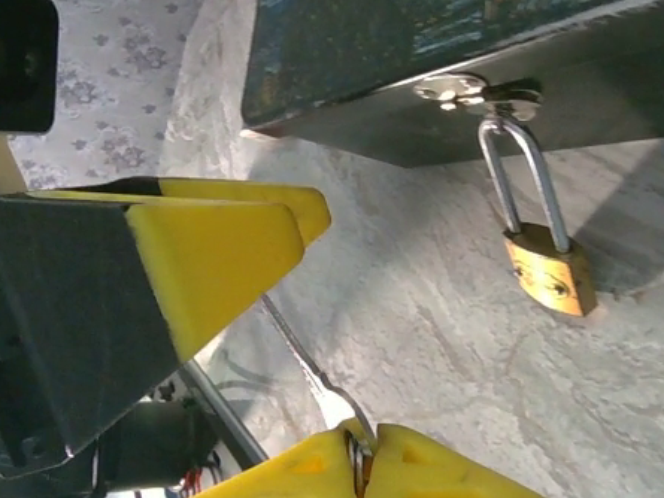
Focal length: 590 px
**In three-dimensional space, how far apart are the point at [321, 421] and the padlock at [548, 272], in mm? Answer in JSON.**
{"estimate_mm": 175}

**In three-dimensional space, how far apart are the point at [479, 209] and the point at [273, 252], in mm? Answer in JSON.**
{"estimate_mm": 122}

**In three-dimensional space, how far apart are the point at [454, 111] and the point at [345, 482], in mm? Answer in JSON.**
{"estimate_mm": 131}

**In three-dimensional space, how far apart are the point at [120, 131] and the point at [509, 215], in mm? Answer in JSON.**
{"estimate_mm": 568}

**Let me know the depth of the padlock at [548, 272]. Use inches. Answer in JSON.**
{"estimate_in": 7.3}

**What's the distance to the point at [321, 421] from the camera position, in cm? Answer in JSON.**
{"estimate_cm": 31.8}

